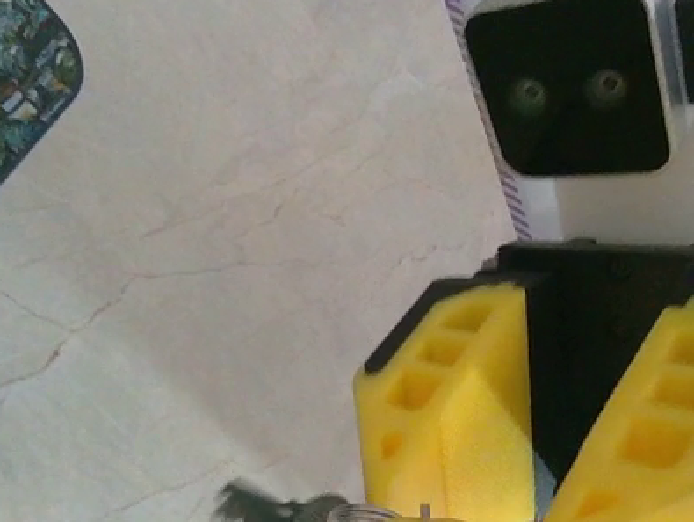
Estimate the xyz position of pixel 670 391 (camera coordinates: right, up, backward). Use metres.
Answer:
(0.054, -0.022, -0.110)

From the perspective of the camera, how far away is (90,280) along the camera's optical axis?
0.258m

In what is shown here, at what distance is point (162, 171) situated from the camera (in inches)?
11.63

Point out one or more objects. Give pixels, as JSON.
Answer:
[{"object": "key", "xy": [422, 519]}]

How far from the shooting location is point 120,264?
26.9 cm

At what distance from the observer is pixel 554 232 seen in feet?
2.217

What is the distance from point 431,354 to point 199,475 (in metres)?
0.168

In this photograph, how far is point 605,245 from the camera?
0.161 m

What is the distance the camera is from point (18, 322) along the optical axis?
23.3cm

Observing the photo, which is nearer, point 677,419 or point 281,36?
point 677,419

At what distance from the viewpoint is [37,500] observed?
0.225 m

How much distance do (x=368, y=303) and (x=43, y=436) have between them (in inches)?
8.08

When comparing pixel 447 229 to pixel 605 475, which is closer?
pixel 605 475

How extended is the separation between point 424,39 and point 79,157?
33.9 cm

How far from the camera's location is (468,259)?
52.7 cm

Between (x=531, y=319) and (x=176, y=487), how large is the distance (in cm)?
17.5

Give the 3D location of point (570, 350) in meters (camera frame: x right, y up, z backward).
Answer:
(0.056, -0.022, -0.167)

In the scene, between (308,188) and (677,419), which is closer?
(677,419)
